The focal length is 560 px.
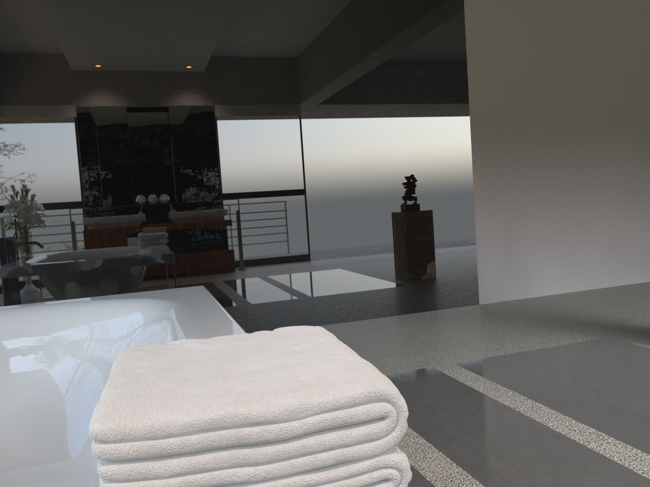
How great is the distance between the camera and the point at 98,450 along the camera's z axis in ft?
1.61

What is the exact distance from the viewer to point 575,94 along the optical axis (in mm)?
4397

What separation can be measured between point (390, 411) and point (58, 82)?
333 centimetres

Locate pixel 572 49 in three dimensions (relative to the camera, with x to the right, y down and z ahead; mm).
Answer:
(1926, -1468, 4374)

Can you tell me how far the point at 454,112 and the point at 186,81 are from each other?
6.20 feet

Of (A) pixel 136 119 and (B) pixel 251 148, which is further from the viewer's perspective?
(B) pixel 251 148

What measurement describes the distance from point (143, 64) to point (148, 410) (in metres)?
3.27

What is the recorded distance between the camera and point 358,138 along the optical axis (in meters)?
3.85

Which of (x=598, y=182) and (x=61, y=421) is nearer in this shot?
(x=61, y=421)

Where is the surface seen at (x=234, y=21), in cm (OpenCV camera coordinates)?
(-57, -137, 357)

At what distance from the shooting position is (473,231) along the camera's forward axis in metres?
4.16

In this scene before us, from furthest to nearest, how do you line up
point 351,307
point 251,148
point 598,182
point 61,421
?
point 598,182
point 351,307
point 251,148
point 61,421

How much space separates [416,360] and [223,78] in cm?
209

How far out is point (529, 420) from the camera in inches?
78.9

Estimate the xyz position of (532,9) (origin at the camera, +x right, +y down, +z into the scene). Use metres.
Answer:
(1.57, -1.72, 4.25)

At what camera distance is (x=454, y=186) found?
4092 mm

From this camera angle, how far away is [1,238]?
320cm

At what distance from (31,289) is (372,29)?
273 centimetres

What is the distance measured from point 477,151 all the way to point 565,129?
82cm

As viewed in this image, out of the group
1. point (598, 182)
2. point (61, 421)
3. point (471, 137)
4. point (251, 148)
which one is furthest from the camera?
point (598, 182)

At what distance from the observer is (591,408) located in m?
2.07

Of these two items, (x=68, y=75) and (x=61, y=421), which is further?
(x=68, y=75)

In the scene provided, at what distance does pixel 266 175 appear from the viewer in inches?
144
